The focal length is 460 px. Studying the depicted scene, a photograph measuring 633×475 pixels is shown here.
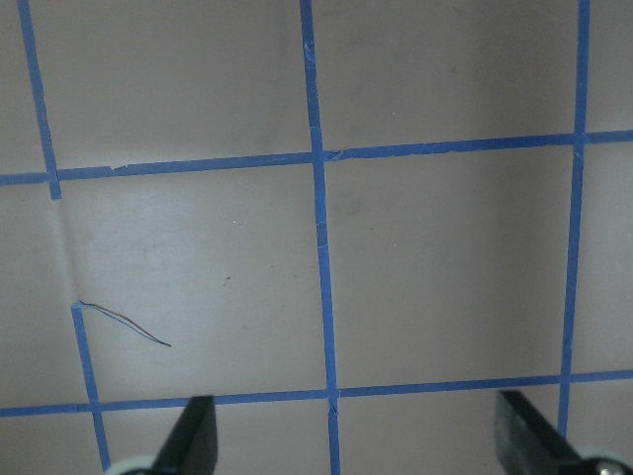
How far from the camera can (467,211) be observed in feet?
1.417

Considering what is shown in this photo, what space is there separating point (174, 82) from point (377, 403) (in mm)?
368

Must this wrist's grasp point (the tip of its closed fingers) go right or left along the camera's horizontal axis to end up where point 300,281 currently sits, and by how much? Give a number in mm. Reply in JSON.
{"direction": "left", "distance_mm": 30}

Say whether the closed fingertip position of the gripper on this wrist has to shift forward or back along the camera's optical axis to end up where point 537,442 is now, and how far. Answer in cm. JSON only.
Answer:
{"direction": "back", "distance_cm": 4.4}

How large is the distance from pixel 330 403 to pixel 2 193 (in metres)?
0.378

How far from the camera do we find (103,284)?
448 millimetres

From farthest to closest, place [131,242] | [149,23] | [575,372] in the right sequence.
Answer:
[575,372] → [131,242] → [149,23]

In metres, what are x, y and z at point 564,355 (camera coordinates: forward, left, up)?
(0.463, -0.248, -0.119)

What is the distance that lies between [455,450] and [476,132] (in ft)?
1.081

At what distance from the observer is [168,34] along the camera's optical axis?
1.309 feet

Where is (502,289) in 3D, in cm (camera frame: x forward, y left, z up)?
(44.8, -18.0, -5.1)

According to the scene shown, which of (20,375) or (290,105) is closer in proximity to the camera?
(290,105)

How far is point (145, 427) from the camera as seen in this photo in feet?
1.579

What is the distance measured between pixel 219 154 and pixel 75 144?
13.1 centimetres

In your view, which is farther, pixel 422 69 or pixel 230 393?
pixel 230 393

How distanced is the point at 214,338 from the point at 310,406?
0.398 ft

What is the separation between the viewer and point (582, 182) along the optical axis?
0.426 m

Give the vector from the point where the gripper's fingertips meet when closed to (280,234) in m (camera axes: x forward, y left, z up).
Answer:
(0.277, 0.048, 0.061)

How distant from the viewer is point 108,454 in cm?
48.9

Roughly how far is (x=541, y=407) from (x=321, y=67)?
0.404 metres

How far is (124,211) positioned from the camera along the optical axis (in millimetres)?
432

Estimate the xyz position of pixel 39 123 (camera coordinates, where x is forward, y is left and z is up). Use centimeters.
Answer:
(41.5, 25.3, 10.4)

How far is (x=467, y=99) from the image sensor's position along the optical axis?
41.0cm

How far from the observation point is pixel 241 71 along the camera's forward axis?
0.406 m

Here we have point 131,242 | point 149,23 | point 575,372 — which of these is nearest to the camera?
point 149,23

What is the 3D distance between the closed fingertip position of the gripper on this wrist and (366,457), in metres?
0.375

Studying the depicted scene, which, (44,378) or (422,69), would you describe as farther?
(44,378)
